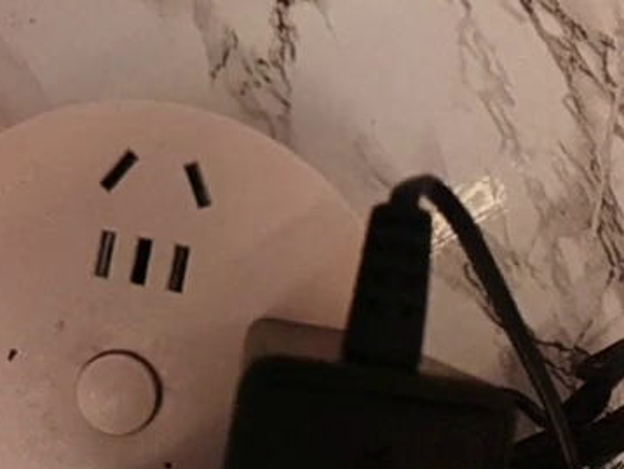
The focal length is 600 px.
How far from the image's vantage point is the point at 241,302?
3.84 inches

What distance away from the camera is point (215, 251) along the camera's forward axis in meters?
0.10

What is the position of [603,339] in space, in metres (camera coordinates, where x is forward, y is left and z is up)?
(0.135, -0.072, -0.025)

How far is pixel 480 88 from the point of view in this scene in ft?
0.44

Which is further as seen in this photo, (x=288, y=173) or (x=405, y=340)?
(x=288, y=173)

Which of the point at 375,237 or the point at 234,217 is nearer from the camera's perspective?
the point at 375,237

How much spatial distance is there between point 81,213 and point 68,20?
0.190 ft

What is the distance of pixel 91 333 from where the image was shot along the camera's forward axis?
94 mm

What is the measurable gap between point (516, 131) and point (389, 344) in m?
0.10

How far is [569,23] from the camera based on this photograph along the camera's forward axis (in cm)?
13.9

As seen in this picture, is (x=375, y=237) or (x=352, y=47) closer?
(x=375, y=237)

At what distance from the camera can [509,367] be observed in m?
0.13

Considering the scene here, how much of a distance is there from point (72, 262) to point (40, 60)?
0.06 m

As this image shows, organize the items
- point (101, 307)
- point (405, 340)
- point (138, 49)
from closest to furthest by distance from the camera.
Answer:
point (405, 340) < point (101, 307) < point (138, 49)

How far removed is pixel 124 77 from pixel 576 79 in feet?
0.36

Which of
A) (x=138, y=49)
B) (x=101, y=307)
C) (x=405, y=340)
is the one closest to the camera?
(x=405, y=340)

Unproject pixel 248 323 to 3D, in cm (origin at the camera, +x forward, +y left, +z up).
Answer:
(9.7, 1.0, -1.4)

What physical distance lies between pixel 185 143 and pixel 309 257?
0.03 metres

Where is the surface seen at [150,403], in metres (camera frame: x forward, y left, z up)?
(0.094, 0.026, -0.028)

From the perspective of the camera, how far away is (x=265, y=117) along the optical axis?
0.424ft

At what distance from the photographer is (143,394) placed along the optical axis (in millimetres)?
94

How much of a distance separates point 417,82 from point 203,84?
0.05 m

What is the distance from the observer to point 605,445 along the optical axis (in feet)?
0.35
